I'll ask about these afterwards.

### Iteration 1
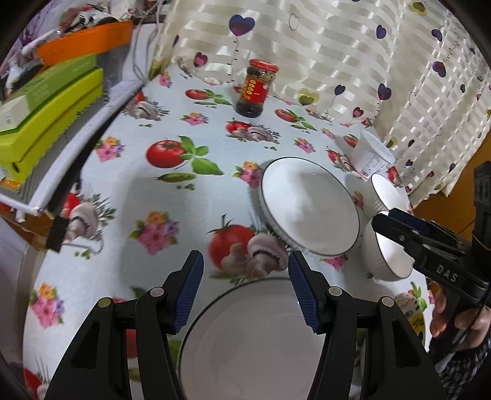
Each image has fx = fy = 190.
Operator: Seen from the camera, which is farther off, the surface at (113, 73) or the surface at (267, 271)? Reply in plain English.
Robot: For the surface at (113, 73) versus the surface at (267, 271), the deeper object is the surface at (113, 73).
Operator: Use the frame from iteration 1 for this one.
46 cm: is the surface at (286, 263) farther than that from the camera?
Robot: No
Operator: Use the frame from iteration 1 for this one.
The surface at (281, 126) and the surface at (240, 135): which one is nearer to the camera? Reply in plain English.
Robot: Checking the surface at (281, 126) against the surface at (240, 135), the one with less depth is the surface at (240, 135).

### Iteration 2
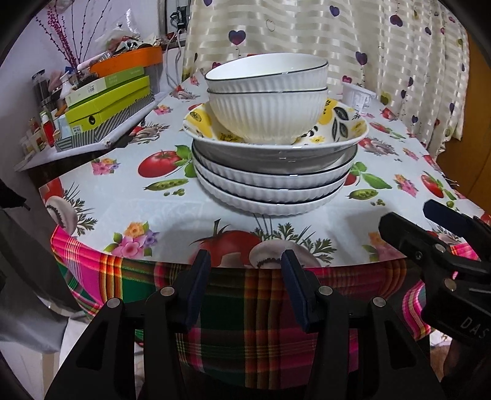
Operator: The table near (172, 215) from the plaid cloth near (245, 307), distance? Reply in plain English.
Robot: Going straight from the table near (172, 215) to the plaid cloth near (245, 307) covers 11.3 cm.
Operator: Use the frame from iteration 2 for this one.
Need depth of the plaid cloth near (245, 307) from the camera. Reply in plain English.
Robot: The plaid cloth near (245, 307) has a depth from the camera of 12.8 cm.
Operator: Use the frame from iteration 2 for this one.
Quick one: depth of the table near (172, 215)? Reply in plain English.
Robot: The depth of the table near (172, 215) is 18.1 cm.
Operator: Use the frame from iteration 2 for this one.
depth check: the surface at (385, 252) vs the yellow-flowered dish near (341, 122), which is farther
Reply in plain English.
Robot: Checking the surface at (385, 252) against the yellow-flowered dish near (341, 122), the farther from the camera turns out to be the yellow-flowered dish near (341, 122).
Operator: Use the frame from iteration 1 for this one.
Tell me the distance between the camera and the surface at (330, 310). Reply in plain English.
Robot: The surface at (330, 310) lies at roughly 6.7 cm from the camera.
